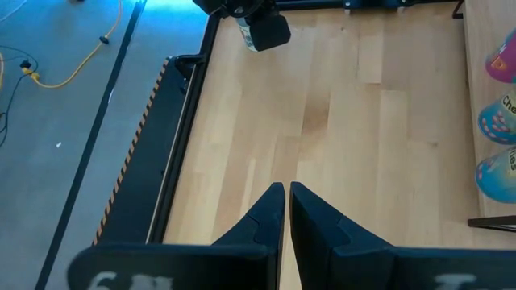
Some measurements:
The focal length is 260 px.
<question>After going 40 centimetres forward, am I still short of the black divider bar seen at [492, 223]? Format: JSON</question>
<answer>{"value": false}</answer>
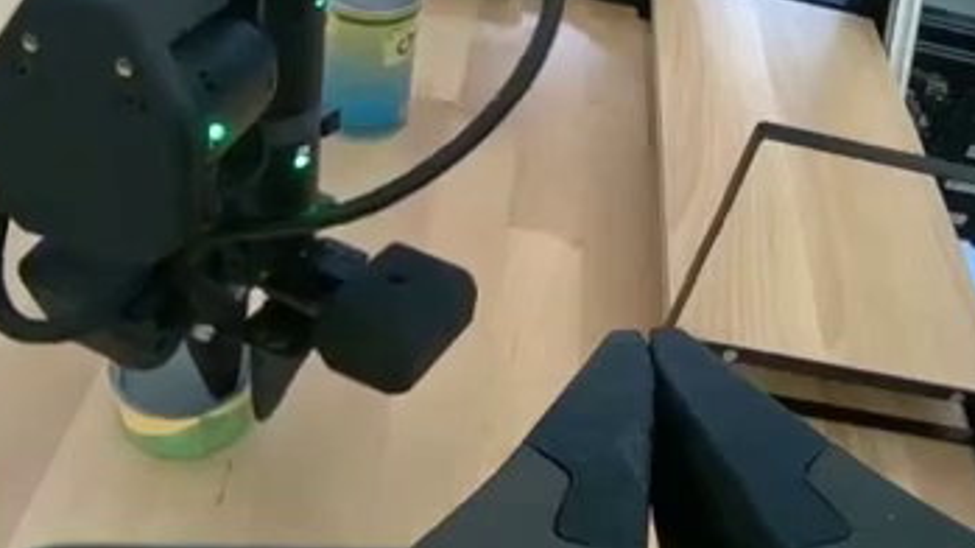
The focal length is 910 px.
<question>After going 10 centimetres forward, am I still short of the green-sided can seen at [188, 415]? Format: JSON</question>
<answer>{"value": true}</answer>
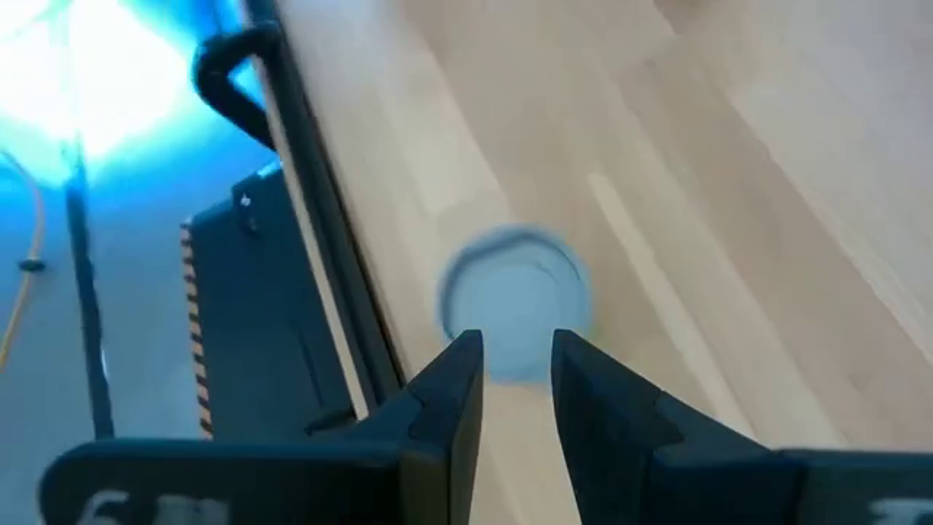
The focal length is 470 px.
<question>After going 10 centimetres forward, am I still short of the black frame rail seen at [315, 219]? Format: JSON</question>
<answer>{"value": true}</answer>
